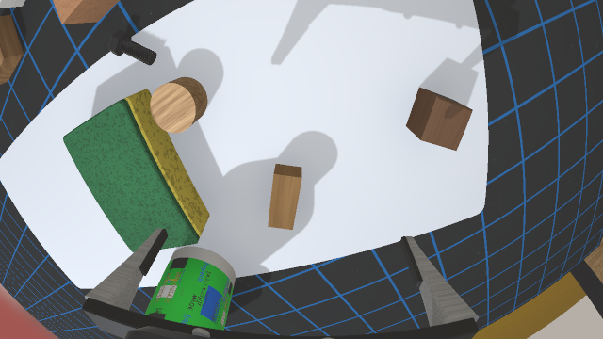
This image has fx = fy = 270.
In the gripper's frame, what is the left/right and up/down move toward the spot at pixel <422, 30> in meters? Use a full sentence.
To center the spot at pixel <422, 30> on the tool axis, the gripper moves 0.086 m right and 0.092 m up.
how much sideways and how much vertical for the gripper to target the sponge at pixel <137, 174>
I need it in meters. Use a full sentence.
To aim the arm at the sponge at pixel <137, 174>, jog it 0.100 m left and 0.005 m up.
please estimate depth for the block at pixel <438, 119>
I need it in meters. Use a full sentence.
In camera coordinates, the block at pixel <438, 119> has a depth of 0.142 m.
Relative move from jaws to the spot at pixel <183, 51> in meters? Use a full sentence.
To touch the spot at pixel <183, 51>, the robot must shift its gripper 0.069 m left, 0.078 m up and 0.083 m forward.
